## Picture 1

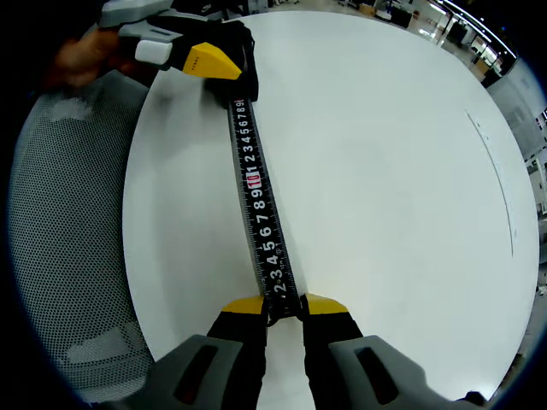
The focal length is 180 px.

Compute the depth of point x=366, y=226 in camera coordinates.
137 millimetres
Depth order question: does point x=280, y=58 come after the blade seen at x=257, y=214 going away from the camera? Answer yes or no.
Yes
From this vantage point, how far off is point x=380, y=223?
137 millimetres
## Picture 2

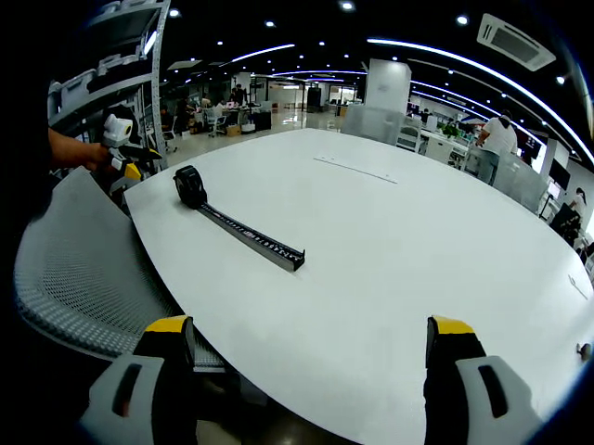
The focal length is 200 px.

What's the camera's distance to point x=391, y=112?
1225 millimetres
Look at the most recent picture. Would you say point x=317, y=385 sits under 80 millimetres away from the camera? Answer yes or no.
No
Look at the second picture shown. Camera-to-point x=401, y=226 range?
371 millimetres
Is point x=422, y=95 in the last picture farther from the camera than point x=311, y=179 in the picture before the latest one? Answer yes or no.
Yes
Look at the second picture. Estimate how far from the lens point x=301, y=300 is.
233 millimetres
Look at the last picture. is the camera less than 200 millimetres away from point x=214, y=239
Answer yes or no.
No
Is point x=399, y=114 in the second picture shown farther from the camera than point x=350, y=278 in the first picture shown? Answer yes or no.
Yes
